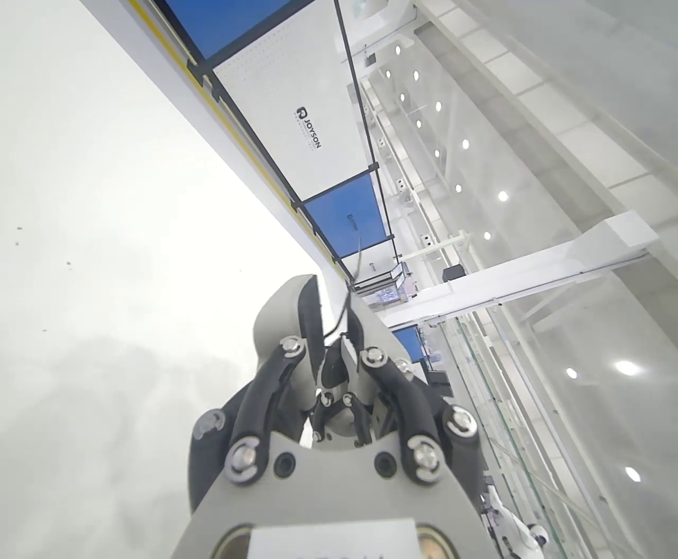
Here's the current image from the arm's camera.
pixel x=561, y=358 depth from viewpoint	3758 mm
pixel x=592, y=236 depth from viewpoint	2563 mm
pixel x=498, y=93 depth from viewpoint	3431 mm
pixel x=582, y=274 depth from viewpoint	2777 mm
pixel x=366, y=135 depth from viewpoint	2130 mm
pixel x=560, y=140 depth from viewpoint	2734 mm
